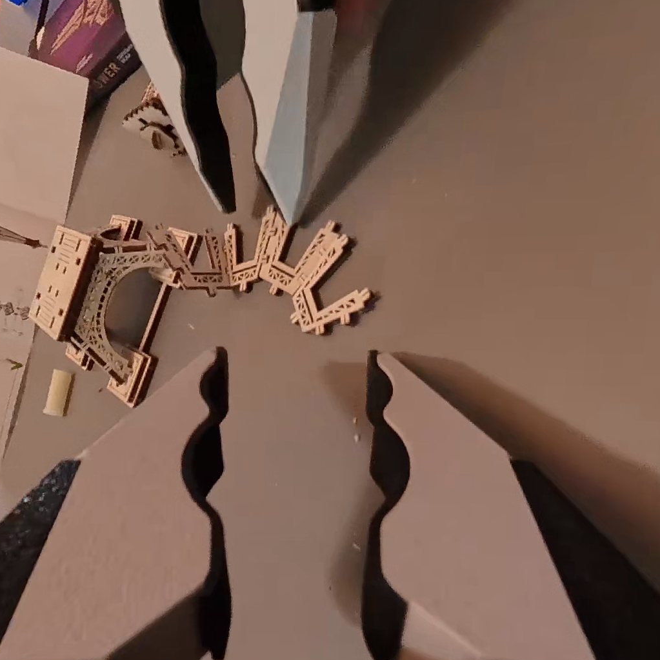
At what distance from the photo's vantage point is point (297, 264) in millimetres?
194

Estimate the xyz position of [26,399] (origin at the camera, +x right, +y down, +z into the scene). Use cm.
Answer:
(-19.2, 4.6, 31.6)

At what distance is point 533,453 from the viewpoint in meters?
0.123

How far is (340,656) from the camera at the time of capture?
0.443 ft

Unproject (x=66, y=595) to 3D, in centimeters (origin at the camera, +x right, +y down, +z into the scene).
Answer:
(-3.5, 3.6, 6.3)

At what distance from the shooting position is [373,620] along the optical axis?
7.3 centimetres

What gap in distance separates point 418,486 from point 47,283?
22.2 centimetres

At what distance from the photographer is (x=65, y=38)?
372 millimetres

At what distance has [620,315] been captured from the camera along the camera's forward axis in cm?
12.2

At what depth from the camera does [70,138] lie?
338mm

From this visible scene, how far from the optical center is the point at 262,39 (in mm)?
155

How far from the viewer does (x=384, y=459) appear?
4.16 inches

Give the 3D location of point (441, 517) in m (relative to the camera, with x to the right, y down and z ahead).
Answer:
(0.018, 0.031, 0.080)

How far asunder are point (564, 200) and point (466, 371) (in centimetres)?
4.8
